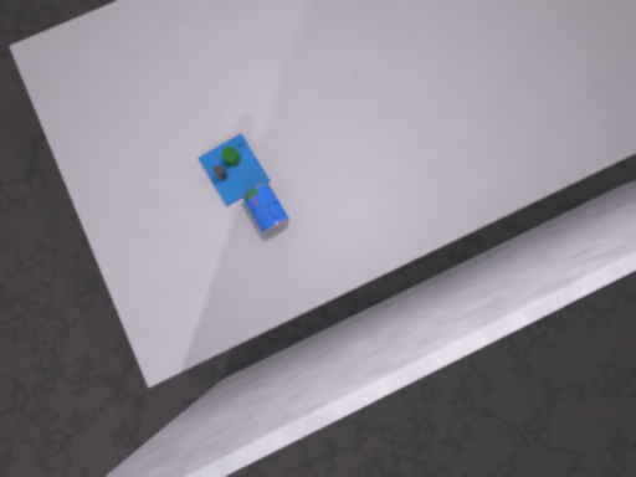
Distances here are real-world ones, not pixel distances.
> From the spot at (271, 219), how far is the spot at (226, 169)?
~0.197m.
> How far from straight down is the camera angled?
~8°.
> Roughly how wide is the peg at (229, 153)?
~0.040m.
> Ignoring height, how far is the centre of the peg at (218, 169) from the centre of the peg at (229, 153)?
~0.050m.
